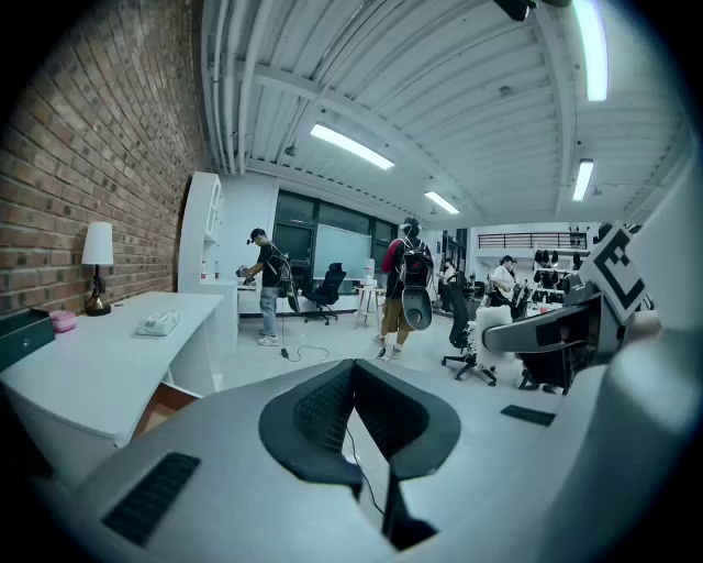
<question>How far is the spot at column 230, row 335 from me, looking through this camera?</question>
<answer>161 cm</answer>
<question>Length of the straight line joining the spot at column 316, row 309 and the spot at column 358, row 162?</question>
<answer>302 cm</answer>
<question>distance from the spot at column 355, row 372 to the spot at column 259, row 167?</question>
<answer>376 cm</answer>
